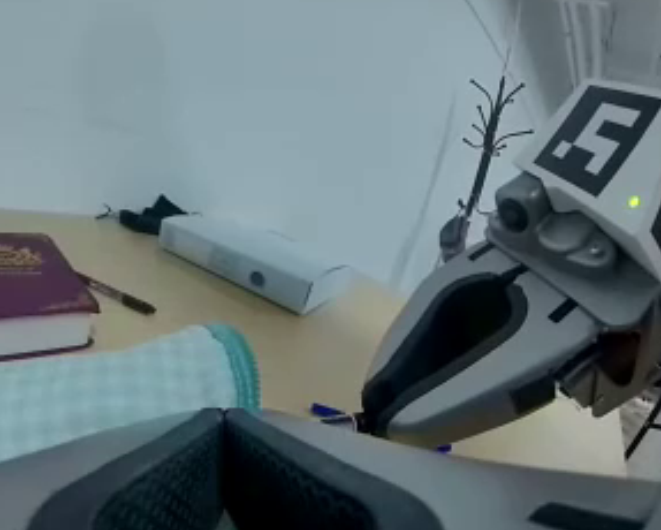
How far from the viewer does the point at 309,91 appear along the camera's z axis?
1030mm

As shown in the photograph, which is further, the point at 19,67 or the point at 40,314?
the point at 19,67

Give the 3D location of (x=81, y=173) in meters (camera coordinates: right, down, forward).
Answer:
(-0.525, -0.199, 0.601)

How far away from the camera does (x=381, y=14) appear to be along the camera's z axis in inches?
45.96

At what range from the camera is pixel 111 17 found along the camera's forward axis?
521mm

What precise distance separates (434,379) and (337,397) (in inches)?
8.92

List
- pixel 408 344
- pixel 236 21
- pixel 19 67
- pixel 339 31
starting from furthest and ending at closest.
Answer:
pixel 339 31
pixel 236 21
pixel 19 67
pixel 408 344

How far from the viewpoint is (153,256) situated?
0.560 meters

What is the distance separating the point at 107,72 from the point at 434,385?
0.791 metres

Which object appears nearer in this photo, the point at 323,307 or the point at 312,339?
the point at 312,339

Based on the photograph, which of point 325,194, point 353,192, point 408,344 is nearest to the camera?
point 408,344

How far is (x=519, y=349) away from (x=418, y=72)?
5.334ft

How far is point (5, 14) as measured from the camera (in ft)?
1.178

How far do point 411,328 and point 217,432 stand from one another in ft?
0.408

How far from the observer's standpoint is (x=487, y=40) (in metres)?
1.989

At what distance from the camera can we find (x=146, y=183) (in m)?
0.733

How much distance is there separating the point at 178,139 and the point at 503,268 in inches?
31.11

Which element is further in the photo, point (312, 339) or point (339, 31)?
point (339, 31)

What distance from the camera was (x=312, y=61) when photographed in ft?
3.266

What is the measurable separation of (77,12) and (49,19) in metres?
0.060

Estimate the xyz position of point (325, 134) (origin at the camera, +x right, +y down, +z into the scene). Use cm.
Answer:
(-0.2, -44.0, 116.0)

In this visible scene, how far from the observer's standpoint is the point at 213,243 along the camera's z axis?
56.0 centimetres

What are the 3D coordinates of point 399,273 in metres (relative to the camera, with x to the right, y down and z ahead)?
(0.385, 0.046, 2.022)
